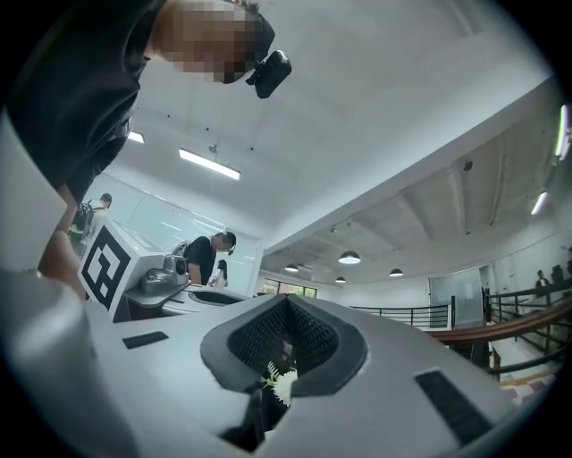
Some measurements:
Compute the norm of the vector from the point at (172, 224) to the point at (174, 222). Use metres.
0.05 metres.
Compute the norm of the vector from the point at (227, 221) to the point at (349, 235). Use metres.
3.40 metres.
Compute the norm of the vector from the point at (274, 235) to the point at (355, 232). Use metres.
2.37 metres.
Figure out the depth difference between the point at (349, 235) and the closer point at (274, 235)
Use metres.
0.95 metres.
Check the photo: how much farther is the point at (355, 232) than the point at (227, 221) in metres?
0.73 metres.
distance camera the point at (172, 224)
Use metres.
2.34 metres.
the depth at the point at (174, 222) in metres?
2.37 metres.
Where along the depth axis is the point at (399, 209), counting from the camera in metres?
2.67 metres.
